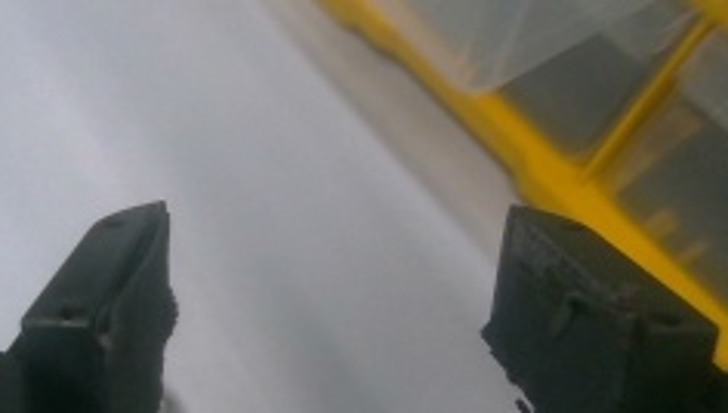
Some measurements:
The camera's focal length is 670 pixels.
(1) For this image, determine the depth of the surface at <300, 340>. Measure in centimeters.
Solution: It's roughly 24.3 cm from the lens.
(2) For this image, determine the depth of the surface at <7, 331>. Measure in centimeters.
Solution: It's roughly 22.5 cm from the lens.
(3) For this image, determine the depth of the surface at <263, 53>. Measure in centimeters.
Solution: It's roughly 31.2 cm from the lens.
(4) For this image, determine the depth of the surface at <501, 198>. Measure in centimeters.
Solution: It's roughly 28.8 cm from the lens.
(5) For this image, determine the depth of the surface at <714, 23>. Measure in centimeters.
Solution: It's roughly 19.4 cm from the lens.
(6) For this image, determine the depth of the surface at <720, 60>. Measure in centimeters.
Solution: It's roughly 19.5 cm from the lens.
